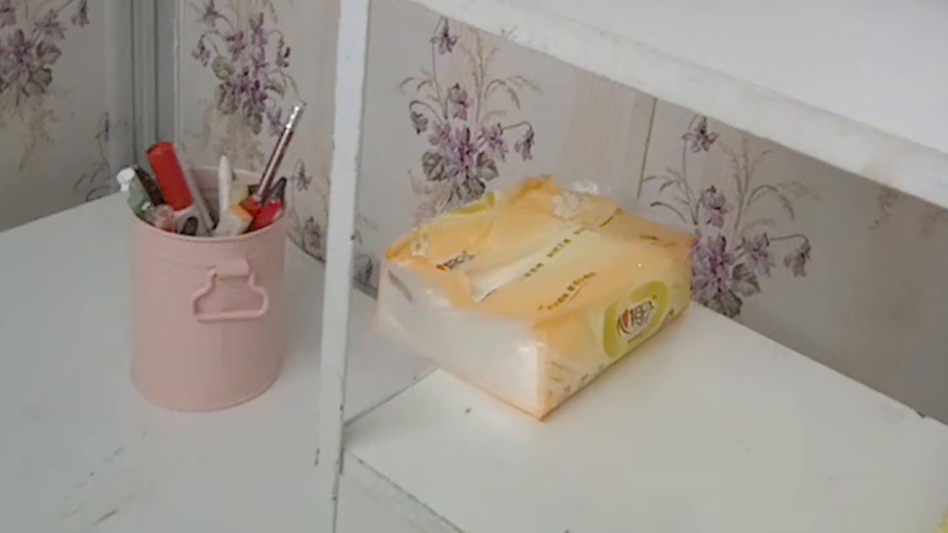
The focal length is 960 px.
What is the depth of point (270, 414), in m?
0.61
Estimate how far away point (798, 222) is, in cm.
61.7
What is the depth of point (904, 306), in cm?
59.5
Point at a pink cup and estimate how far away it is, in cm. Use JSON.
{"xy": [209, 321], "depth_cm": 57.8}
